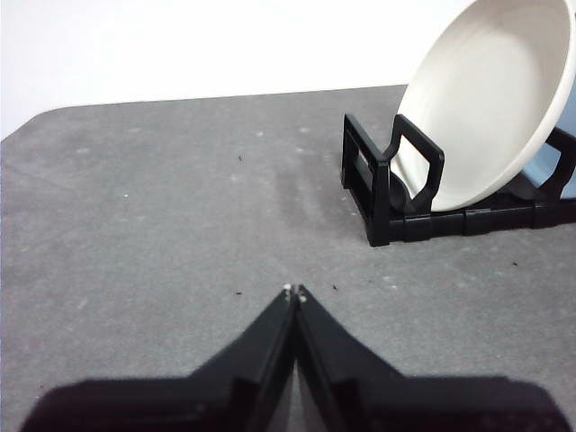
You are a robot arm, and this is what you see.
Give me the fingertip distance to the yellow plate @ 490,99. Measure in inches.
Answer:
12.2
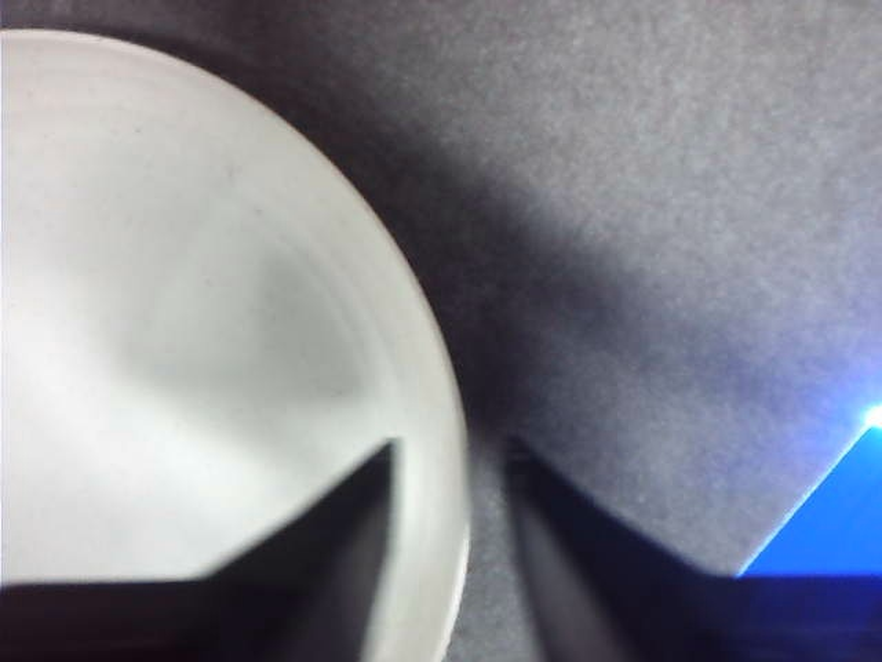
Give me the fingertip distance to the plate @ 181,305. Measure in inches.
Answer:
3.0
